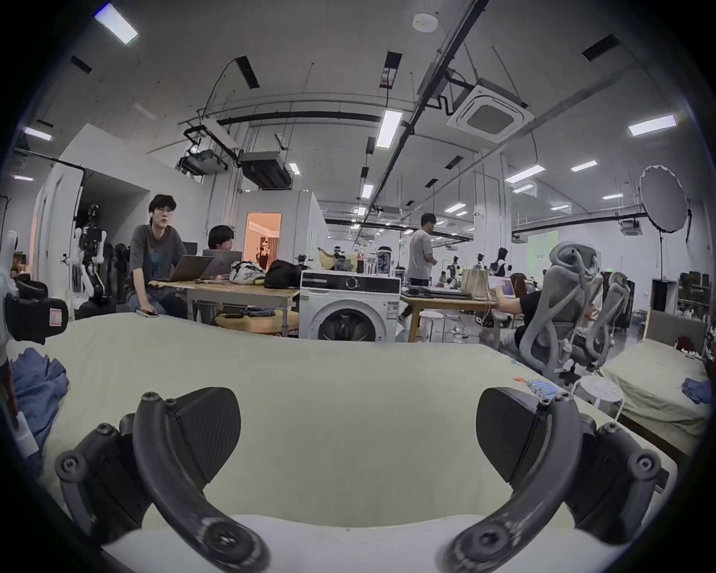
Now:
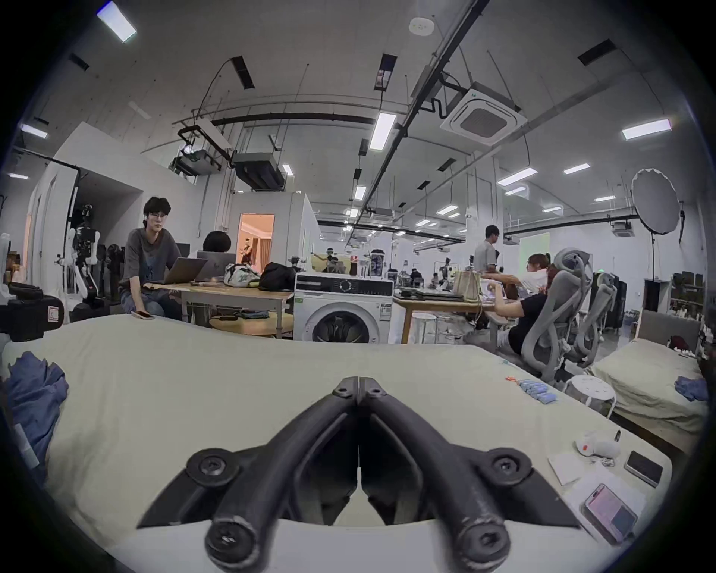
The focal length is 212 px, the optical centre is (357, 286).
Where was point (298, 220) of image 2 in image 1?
[305, 219]
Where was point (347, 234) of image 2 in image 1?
[355, 232]
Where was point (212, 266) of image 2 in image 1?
[218, 264]
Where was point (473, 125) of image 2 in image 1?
[479, 121]
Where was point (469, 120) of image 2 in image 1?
[476, 117]
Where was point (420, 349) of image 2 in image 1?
[426, 348]
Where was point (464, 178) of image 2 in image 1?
[472, 176]
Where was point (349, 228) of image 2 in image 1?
[357, 227]
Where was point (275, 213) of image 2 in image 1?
[282, 212]
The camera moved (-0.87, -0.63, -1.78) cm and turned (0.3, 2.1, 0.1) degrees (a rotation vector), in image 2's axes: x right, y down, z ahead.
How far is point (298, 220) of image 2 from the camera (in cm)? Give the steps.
Match in image 1: (305, 219)
Lens distortion: small
Corrected for the turn = (305, 219) rotated by (-0.3, -2.1, -0.1) degrees = (297, 220)
Parallax in x = 297 - 298 = -1 px, too small to triangulate
Depth ≈ 592.6 cm
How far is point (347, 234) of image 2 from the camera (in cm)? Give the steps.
Match in image 1: (355, 232)
Lens distortion: small
Corrected for the turn = (355, 232) rotated by (-0.3, -2.1, -0.1) degrees = (347, 233)
Parallax in y = 233 - 234 = -1 px, too small to triangulate
Depth ≈ 834.3 cm
